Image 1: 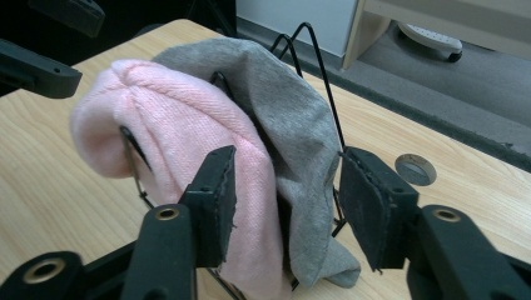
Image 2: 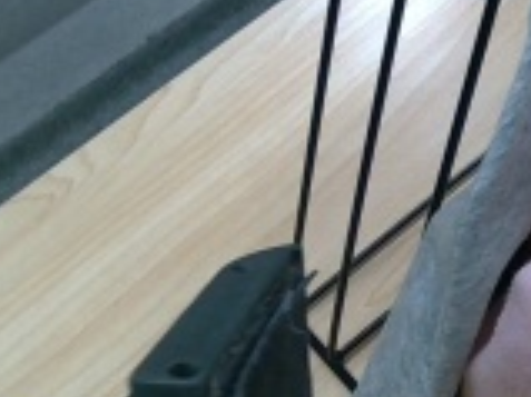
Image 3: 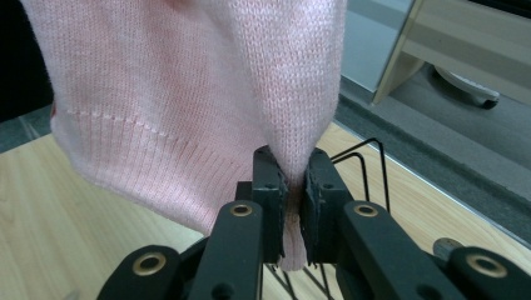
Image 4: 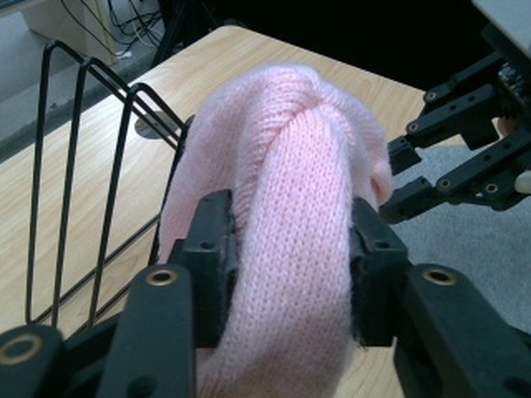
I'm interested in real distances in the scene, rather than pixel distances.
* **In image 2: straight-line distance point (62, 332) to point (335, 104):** 0.169 m
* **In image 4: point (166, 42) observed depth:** 1.282 m
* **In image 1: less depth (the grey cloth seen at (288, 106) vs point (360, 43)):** The grey cloth seen at (288, 106)
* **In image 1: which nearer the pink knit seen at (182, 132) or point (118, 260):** Point (118, 260)
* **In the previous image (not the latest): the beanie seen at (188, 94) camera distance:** 0.132 m
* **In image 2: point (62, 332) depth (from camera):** 0.353 m
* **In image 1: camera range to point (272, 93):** 0.159 m
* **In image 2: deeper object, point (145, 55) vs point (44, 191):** Point (145, 55)
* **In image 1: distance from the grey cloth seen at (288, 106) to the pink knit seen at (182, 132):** 0.062 m
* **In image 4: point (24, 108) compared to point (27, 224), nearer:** Point (27, 224)
